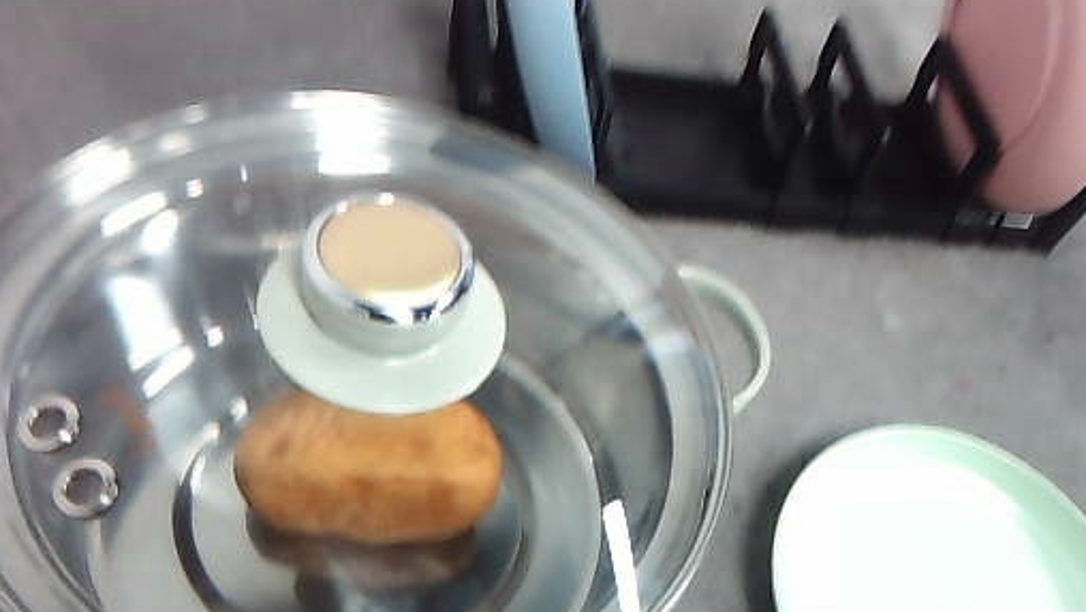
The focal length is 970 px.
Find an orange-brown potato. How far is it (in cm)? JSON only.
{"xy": [366, 469], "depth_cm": 34.1}
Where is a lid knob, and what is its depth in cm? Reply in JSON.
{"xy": [390, 268], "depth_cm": 26.9}
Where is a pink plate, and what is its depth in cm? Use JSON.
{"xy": [1046, 56], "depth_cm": 54.0}
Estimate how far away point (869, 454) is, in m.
0.516
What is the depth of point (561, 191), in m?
0.382
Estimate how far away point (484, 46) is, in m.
0.523
